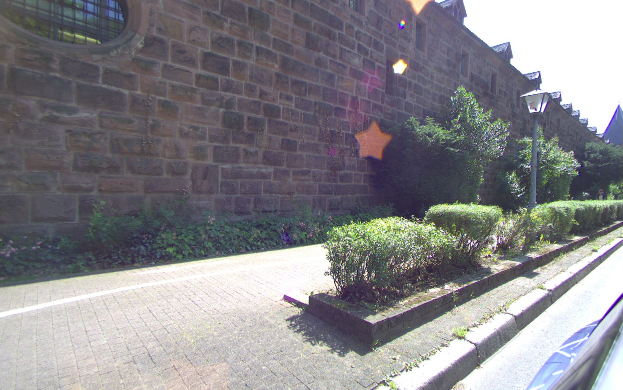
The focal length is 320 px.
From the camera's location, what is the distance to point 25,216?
536 centimetres

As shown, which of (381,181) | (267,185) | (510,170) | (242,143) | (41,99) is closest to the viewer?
(41,99)

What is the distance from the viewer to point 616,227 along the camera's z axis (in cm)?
1173

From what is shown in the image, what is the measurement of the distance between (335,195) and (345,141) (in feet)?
5.62

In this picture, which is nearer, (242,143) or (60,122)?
(60,122)

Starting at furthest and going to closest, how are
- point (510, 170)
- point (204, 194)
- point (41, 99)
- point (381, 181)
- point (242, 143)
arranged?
point (510, 170), point (381, 181), point (242, 143), point (204, 194), point (41, 99)

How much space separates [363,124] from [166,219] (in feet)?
23.9

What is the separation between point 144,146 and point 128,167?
19.8 inches

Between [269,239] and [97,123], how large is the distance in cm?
388

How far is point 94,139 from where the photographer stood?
19.4 ft

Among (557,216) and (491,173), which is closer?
(557,216)

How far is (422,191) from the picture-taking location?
10.9 meters

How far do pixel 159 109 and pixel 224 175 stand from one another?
1951 mm

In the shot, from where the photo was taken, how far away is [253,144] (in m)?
8.13

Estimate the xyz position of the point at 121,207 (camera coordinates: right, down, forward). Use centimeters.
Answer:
(-359, 30, 622)

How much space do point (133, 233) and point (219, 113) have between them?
3212 mm

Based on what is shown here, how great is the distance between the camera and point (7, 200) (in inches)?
205

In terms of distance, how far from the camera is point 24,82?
5.25 meters

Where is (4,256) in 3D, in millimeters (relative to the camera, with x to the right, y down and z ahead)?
(-4281, 882, 4554)

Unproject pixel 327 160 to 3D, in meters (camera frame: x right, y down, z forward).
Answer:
(0.61, -0.90, 9.92)

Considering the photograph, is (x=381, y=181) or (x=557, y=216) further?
(x=381, y=181)

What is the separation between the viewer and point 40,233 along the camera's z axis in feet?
17.8

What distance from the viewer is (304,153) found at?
9273mm
